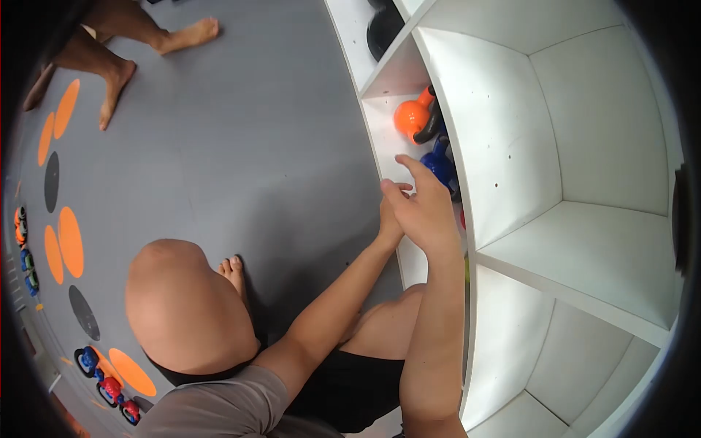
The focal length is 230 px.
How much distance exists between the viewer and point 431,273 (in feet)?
0.70

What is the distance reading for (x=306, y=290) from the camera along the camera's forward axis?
53.3cm

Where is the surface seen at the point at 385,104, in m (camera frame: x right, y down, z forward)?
(0.100, -0.303, 0.524)

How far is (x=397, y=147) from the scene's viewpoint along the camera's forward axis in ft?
1.79

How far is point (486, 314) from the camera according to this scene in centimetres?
29.9

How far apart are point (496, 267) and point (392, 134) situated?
0.43 metres

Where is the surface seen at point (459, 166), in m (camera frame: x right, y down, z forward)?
(0.142, -0.069, 0.254)

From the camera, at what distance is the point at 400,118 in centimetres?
49.4

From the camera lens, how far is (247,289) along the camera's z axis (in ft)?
1.72

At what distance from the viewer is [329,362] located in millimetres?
374

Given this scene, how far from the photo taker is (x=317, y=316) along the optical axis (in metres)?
0.32

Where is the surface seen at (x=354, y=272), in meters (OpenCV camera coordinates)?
(0.011, 0.083, 0.353)

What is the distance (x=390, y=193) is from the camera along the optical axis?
0.841ft
